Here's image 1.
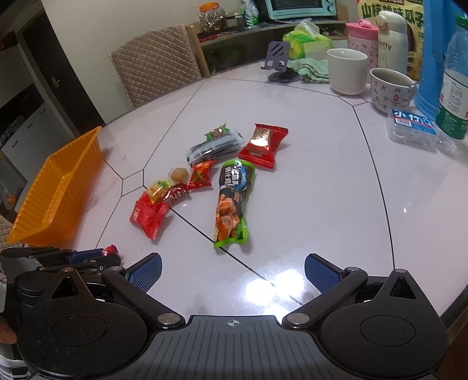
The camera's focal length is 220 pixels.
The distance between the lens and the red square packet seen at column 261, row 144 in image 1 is 28.7 centimeters.
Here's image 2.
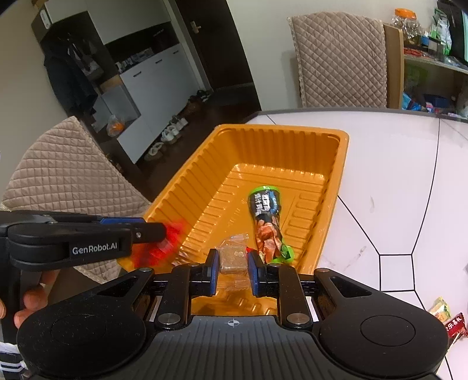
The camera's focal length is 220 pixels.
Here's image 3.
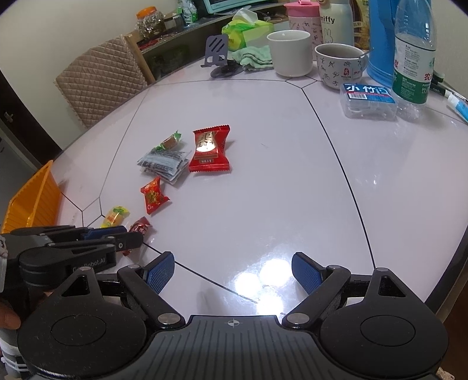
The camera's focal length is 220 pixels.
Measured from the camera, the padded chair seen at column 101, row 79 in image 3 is 88.6 centimeters away.
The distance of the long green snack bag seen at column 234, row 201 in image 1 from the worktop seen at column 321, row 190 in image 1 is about 10.8 centimeters.
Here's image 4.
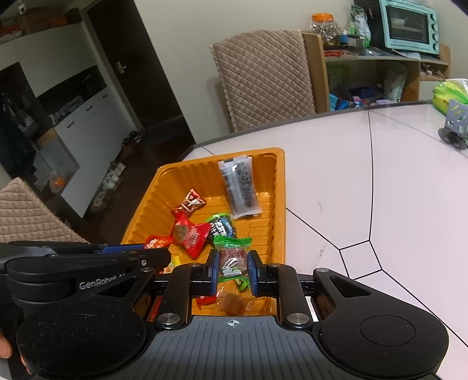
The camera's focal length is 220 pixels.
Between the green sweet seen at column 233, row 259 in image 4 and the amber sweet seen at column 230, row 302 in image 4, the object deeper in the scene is the amber sweet.
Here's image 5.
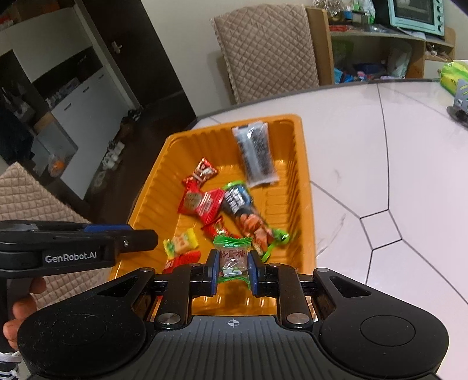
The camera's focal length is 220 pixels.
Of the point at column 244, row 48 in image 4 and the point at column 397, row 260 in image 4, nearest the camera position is the point at column 397, row 260 in image 4.
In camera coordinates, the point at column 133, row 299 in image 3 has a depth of 6.5 centimeters.
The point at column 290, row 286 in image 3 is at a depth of 18.1 centimeters.
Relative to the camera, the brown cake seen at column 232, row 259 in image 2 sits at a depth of 13.4 centimeters.
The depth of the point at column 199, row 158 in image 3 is 27.4 centimeters.
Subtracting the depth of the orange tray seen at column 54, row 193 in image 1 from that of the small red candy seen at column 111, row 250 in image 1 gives -17.8 centimeters.
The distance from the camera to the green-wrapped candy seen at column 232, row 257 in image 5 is 13.0 centimeters.
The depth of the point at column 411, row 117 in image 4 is 40.4 centimeters.
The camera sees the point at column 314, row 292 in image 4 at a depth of 8.3 centimeters.
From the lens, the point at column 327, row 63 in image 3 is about 28.9 centimeters away.
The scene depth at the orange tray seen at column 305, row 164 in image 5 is 23.2 centimeters.
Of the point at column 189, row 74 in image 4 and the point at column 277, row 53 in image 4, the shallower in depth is the point at column 277, row 53 in image 4.
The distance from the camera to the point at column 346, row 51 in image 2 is 74.2 centimeters.
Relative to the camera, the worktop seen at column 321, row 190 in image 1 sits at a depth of 25.0 centimeters.
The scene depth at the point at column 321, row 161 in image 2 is 30.0 centimeters.
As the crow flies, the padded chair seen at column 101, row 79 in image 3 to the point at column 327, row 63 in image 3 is 109.4 centimeters.
